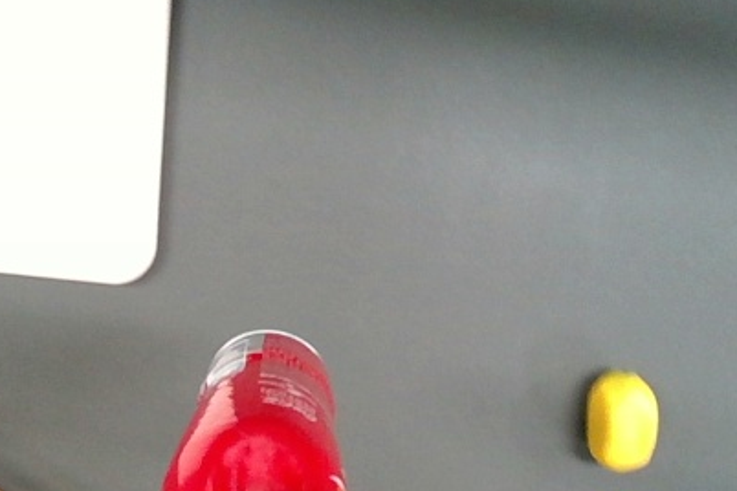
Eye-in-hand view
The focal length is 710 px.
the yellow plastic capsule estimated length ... 8.1 cm
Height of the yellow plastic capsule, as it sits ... 4.5 cm
